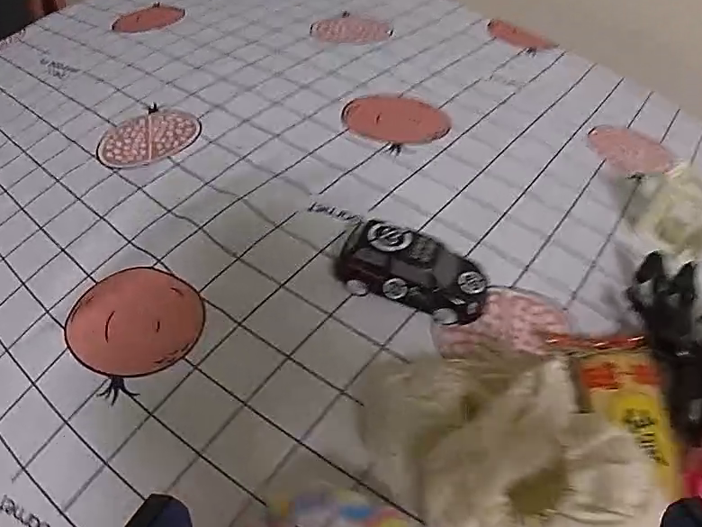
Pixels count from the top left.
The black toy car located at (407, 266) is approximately 32 millimetres in width.
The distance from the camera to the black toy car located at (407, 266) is 243 millimetres.
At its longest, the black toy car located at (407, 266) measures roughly 70 millimetres.
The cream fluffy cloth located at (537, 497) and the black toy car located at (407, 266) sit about 119 millimetres from each other.
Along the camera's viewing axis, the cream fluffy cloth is 171 millimetres out.
